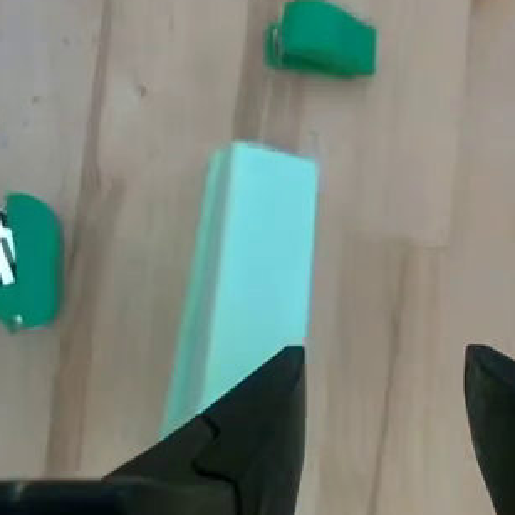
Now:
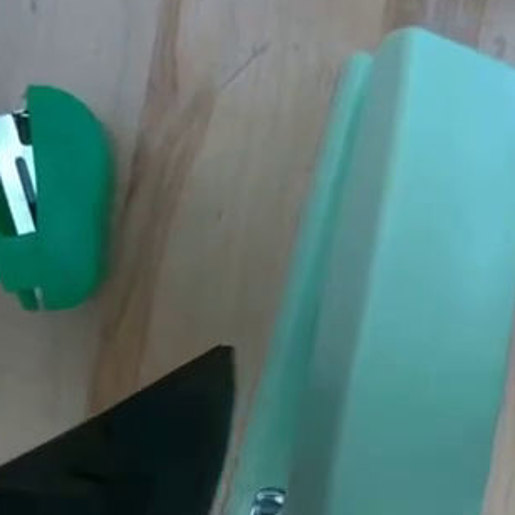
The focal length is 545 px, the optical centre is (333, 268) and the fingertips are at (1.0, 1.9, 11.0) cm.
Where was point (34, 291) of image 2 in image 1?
[16, 318]
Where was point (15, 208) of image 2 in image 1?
[2, 268]
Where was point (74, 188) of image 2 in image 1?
[38, 253]
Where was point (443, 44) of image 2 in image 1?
[257, 152]
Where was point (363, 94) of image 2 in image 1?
[217, 183]
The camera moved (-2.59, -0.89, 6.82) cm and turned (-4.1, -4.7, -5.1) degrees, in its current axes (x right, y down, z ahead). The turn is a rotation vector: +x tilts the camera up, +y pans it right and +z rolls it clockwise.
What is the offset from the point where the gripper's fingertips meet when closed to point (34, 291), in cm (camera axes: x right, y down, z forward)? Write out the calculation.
Match in image 1: (16, 318)
Lens distortion: small
With the camera's turn undone = (16, 318) rotated by (4.1, 4.7, 5.1) degrees = (72, 252)
Disparity in y = 252 - 291 = -39 px
Pixels from centre = 252 - 268 = -16 px
Depth = (focal length * move down - pixels from centre * move ahead) / disparity = (545 * (-0.89) - (-16) * 6.82) / (-39) = (-485.05 - (-109.12)) / (-39) = -375.93 / (-39) = 9.6 cm
Right of the camera = (x - centre x) * depth / focal length = (34 - 333) * 9.6 / 545 = -5.3 cm
Down from the camera = (y - centre y) * depth / focal length = (291 - 268) * 9.6 / 545 = 0.4 cm
From the fingertips = (right, down, depth) - fingertips = (-5.3, 0.4, 9.6) - (1.0, 1.9, 11.0) = (-6.3, -1.5, -1.4) cm
Would closing now pinch that exact spot? no
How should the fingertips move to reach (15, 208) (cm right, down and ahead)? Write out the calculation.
Match in image 1: (2, 268)
Lens distortion: small
With the camera's turn undone = (2, 268) rotated by (4.1, 4.7, 5.1) degrees = (62, 203)
Disparity in x = 62 - 15 = 47 px
Pixels from centre = 62 - 333 = -271 px
Depth = (focal length * move right - pixels from centre * move ahead) / disparity = (545 * (-2.59) - (-271) * 6.82) / 47 = (-1411.55 - (-1848.22)) / 47 = 436.67 / 47 = 9.3 cm
Right of the camera = (x - centre x) * depth / focal length = (15 - 333) * 9.3 / 545 = -5.4 cm
Down from the camera = (y - centre y) * depth / focal length = (208 - 268) * 9.3 / 545 = -1.0 cm
From the fingertips = (right, down, depth) - fingertips = (-5.4, -1.0, 9.3) - (1.0, 1.9, 11.0) = (-6.4, -2.9, -1.7) cm
Would closing now pinch that exact spot? no
